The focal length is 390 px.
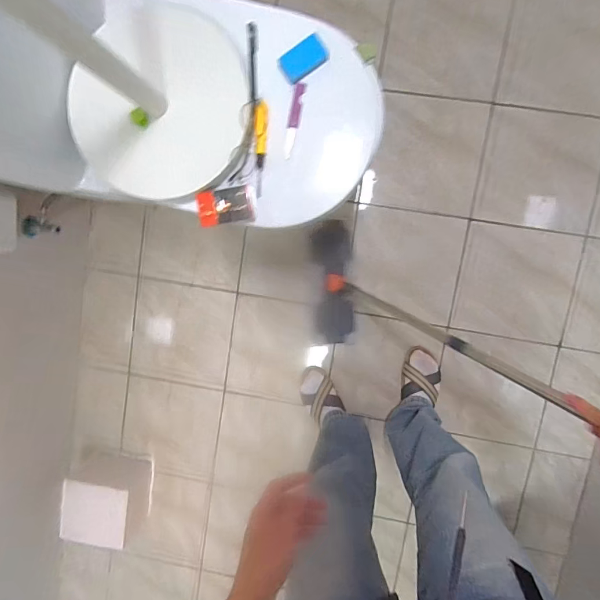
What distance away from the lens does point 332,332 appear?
3.636 ft

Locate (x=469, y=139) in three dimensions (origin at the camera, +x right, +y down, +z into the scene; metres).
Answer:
(0.442, -0.419, 1.026)

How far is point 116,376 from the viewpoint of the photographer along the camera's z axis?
1.198 meters

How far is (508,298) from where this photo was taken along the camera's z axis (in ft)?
3.568

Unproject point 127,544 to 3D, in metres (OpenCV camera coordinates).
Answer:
(-0.541, 0.767, 1.235)

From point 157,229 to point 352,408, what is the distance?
2.534ft

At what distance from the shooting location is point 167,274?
3.766ft

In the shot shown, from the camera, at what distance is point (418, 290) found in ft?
3.612

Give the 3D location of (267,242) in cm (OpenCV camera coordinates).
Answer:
(-8.9, -16.0, 109.0)

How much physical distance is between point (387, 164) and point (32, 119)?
0.782 m

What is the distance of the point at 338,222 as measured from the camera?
3.501 ft

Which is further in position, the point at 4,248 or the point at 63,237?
the point at 63,237

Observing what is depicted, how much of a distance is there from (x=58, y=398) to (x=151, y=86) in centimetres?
99.1

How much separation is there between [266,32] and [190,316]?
2.474ft

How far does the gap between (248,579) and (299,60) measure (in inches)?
27.69

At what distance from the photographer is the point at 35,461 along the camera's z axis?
3.627 feet

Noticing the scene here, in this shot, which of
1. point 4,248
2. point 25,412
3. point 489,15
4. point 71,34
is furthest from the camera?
point 25,412

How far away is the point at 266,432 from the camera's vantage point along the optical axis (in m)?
1.176

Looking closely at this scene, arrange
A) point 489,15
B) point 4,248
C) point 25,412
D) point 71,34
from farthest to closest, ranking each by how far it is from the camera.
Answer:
point 25,412 → point 489,15 → point 4,248 → point 71,34

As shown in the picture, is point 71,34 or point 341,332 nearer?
point 71,34

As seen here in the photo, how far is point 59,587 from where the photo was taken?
122.4 cm

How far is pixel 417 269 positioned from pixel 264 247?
429 mm
